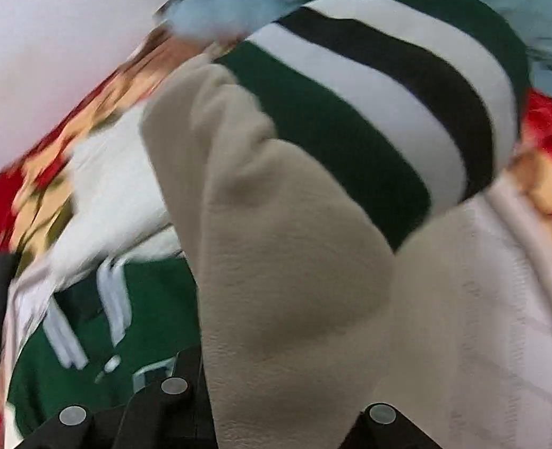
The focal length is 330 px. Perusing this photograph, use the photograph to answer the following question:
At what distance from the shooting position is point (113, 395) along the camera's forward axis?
26.8cm

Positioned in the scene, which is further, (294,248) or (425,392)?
(425,392)

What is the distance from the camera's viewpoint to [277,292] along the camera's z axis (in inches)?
2.26

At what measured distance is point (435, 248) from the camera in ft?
0.77

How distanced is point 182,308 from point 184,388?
0.23 meters

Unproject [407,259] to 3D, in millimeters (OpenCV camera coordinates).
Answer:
(103, 26, 241)

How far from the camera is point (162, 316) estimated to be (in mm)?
292

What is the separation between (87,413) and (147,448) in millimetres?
20

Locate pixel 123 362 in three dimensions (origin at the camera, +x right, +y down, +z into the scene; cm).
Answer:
(-15.0, 14.0, 28.3)

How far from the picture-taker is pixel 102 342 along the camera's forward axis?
0.30 metres

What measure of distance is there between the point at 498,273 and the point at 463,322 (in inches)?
1.89

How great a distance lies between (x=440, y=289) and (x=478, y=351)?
0.185ft

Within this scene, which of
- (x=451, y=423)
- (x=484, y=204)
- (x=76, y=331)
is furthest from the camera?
(x=76, y=331)

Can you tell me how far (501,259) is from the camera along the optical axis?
0.684 feet

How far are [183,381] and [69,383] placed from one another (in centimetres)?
33.8

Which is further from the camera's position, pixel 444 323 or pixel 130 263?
pixel 130 263

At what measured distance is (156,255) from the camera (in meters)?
0.33

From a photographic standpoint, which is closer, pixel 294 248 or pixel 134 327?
pixel 294 248

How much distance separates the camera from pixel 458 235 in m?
0.23

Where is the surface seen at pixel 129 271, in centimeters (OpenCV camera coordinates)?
(-15.8, 5.1, 32.9)

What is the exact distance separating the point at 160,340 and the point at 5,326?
1.389ft

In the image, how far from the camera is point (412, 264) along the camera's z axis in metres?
0.24

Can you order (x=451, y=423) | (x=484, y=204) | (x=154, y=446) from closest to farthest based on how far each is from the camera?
(x=154, y=446), (x=451, y=423), (x=484, y=204)
